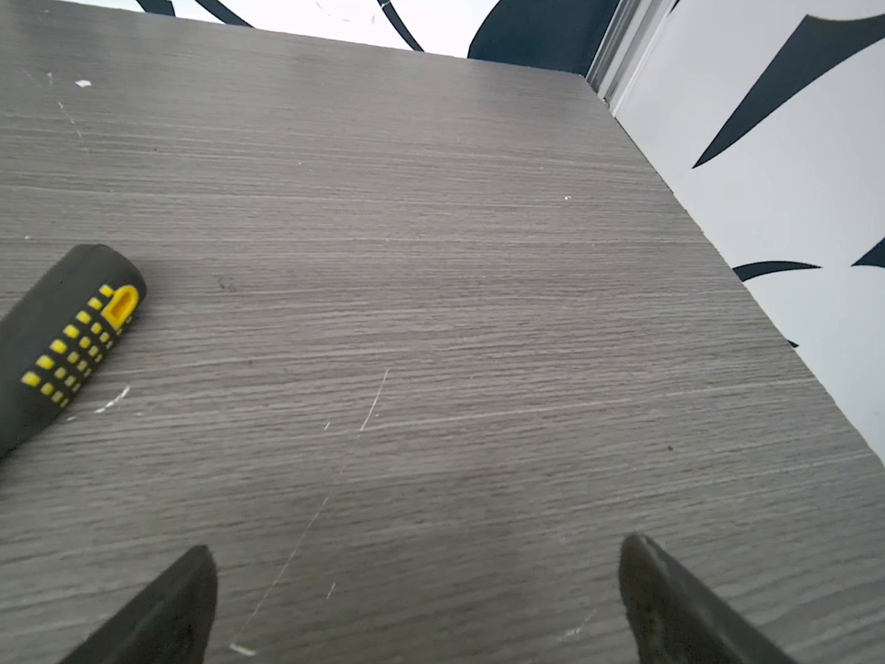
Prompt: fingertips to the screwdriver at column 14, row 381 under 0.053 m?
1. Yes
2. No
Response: 2

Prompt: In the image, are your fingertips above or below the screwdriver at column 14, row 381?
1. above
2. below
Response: 2

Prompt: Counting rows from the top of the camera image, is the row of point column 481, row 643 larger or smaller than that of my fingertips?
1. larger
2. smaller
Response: 1

